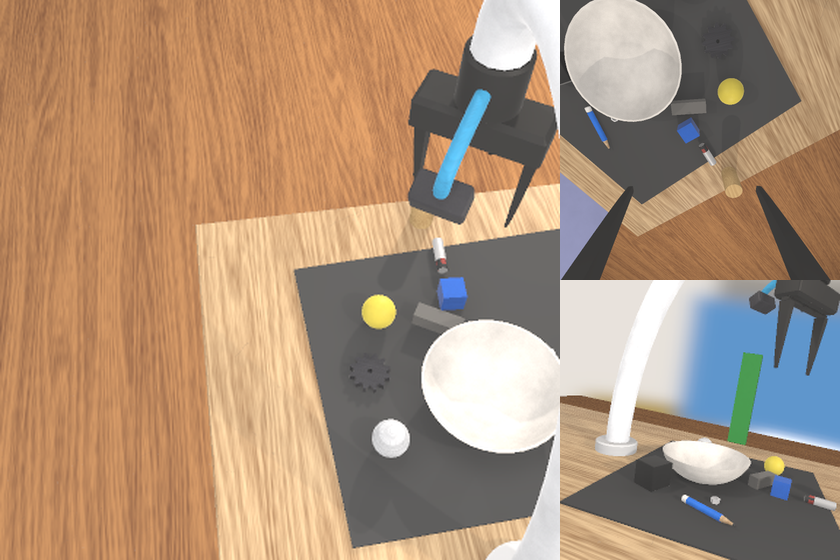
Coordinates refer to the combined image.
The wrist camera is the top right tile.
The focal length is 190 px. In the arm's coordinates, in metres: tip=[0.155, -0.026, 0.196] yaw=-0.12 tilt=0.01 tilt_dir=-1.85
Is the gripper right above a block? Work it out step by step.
Block: at (688, 107)
Going straight down, the gripper lands at: (694, 113)
Offset right in the picture ≈ -0.009 m
Offset up in the picture ≈ 0.011 m
Picture right, in the arm's axes = (cos(yaw), sin(yaw)) = (cos(-0.12), sin(-0.12)) = (0.993, -0.120)
Picture up, in the arm's axes = (-sin(yaw), cos(yaw)) = (0.120, 0.993)
Move = offset right × picture right + offset up × picture up = -0.009 × (0.993, -0.120) + 0.011 × (0.120, 0.993) = (-0.008, 0.012) m
Goal = tip + move = (0.155, -0.026) + (-0.008, 0.012) = (0.147, -0.014) m
Length of the move = √((-0.008)² + 0.012²) = 0.014 m
Lined up (within 0.02 m)? 0.014 < 0.02, so yes
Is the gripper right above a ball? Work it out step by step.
Ball: at (730, 91)
Going straight down, the gripper lands at: (694, 113)
Offset right in the picture ≈ 0.056 m
Offset up in the picture ≈ 0.041 m
Picture right, in the arm's axes = (cos(yaw), sin(yaw)) = (cos(-0.12), sin(-0.12)) = (0.993, -0.120)
Picture up, in the arm's axes = (-sin(yaw), cos(yaw)) = (0.120, 0.993)
Move = offset right × picture right + offset up × picture up = 0.056 × (0.993, -0.120) + 0.041 × (0.120, 0.993) = (0.061, 0.034) m
Goal = tip + move = (0.155, -0.026) + (0.061, 0.034) = (0.216, 0.008) m
Length of the move = √(0.061² + 0.034²) = 0.070 m
Lined up (within 0.02 m)? 0.070 ≥ 0.02, so no
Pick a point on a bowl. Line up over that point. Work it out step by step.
Bowl: at (623, 59)
Going straight down, the gripper lands at: (694, 113)
Offset right in the picture ≈ -0.116 m
Offset up in the picture ≈ 0.087 m
Picture right, in the arm's axes = (cos(yaw), sin(yaw)) = (cos(-0.12), sin(-0.12)) = (0.993, -0.120)
Picture up, in the arm's axes = (-sin(yaw), cos(yaw)) = (0.120, 0.993)
Move = offset right × picture right + offset up × picture up = -0.116 × (0.993, -0.120) + 0.087 × (0.120, 0.993) = (-0.105, 0.100) m
Goal = tip + move = (0.155, -0.026) + (-0.105, 0.100) = (0.050, 0.074) m
Length of the move = √((-0.105)² + 0.100²) = 0.145 m
Lined up before the move (within 0.02 m)? 0.145 ≥ 0.02, so no
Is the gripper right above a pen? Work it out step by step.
Pen: at (596, 126)
Going straight down, the gripper lands at: (694, 113)
Offset right in the picture ≈ -0.182 m
Offset up in the picture ≈ -0.028 m
Picture right, in the arm's axes = (cos(yaw), sin(yaw)) = (cos(-0.12), sin(-0.12)) = (0.993, -0.120)
Picture up, in the arm's axes = (-sin(yaw), cos(yaw)) = (0.120, 0.993)
Move = offset right × picture right + offset up × picture up = -0.182 × (0.993, -0.120) + (-0.028) × (0.120, 0.993) = (-0.184, -0.006) m
Goal = tip + move = (0.155, -0.026) + (-0.184, -0.006) = (-0.029, -0.032) m
Length of the move = √((-0.184)² + (-0.006)²) = 0.184 m
Lined up (within 0.02 m)? 0.184 ≥ 0.02, so no
